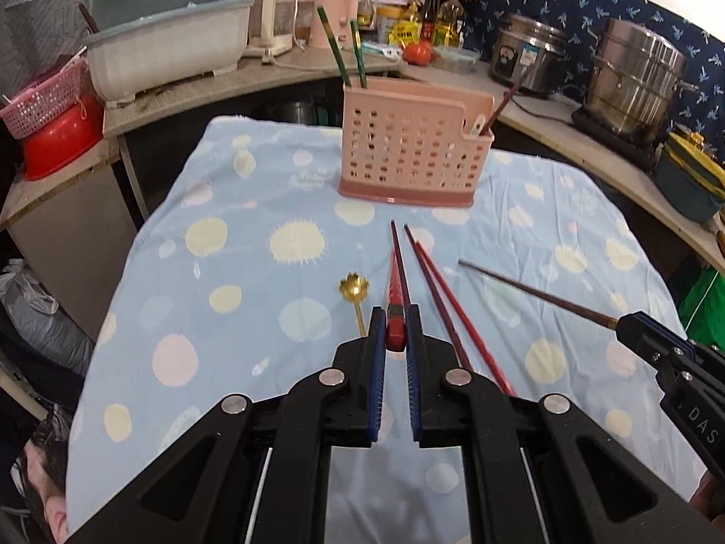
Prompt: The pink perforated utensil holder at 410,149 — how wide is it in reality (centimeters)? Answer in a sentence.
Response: For the pink perforated utensil holder at 410,149, the width is 17.9cm.

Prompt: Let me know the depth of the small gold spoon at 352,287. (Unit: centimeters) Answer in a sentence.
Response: In this image, the depth of the small gold spoon at 352,287 is roughly 29.8cm.

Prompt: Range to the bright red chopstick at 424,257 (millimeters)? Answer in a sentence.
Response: The bright red chopstick at 424,257 is at a depth of 348mm.

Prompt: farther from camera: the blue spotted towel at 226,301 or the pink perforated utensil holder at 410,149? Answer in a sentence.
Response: Out of the blue spotted towel at 226,301 and the pink perforated utensil holder at 410,149, the one further from the camera is the pink perforated utensil holder.

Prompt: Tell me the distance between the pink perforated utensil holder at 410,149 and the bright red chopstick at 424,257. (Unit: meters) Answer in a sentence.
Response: In the real scene, the pink perforated utensil holder at 410,149 and the bright red chopstick at 424,257 are separated by 0.128m, point to point.

